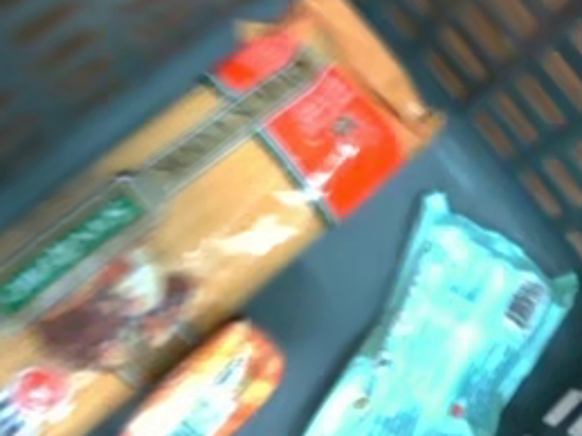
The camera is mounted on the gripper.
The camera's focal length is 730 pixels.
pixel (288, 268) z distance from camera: 33.9 centimeters
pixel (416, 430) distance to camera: 30.2 centimeters
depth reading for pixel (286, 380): 33.3 centimeters
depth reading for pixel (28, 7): 22.4 centimeters
